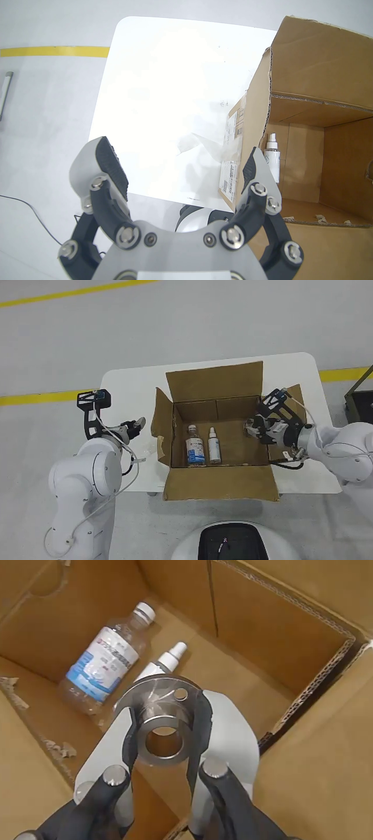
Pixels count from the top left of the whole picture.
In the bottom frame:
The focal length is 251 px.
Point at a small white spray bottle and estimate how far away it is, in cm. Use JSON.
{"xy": [171, 654], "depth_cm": 35.2}
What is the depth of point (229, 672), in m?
0.349
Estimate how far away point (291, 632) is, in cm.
21.9
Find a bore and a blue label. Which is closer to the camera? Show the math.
Bore: pixel (160, 696), depth ≈ 12.6 cm
Blue label: pixel (109, 658), depth ≈ 34.0 cm
Comparison: 12.6 < 34.0
Answer: bore
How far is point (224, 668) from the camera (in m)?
0.352
